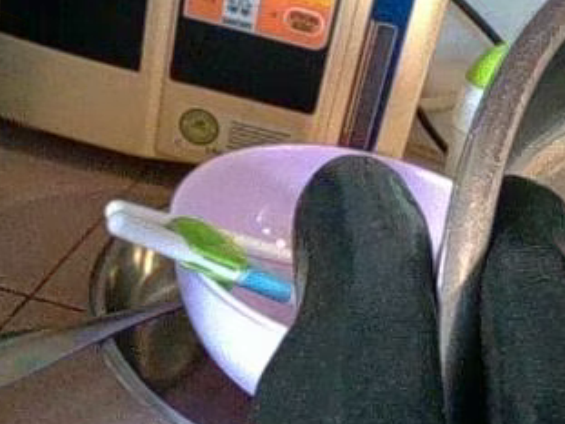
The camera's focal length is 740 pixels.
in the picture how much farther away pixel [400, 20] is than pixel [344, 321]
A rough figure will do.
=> Around 0.25 m, I think.
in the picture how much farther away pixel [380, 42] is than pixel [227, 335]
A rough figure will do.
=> Around 0.10 m, I think.
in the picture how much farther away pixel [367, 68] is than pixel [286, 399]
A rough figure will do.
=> Around 0.27 m, I think.
